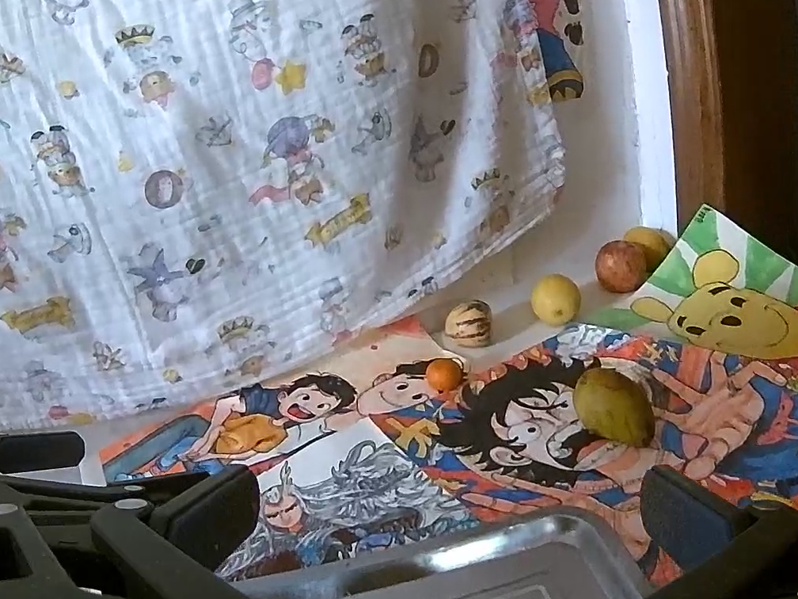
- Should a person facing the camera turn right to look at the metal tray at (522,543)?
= no
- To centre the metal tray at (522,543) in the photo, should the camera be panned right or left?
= right
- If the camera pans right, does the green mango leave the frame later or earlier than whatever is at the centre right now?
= later
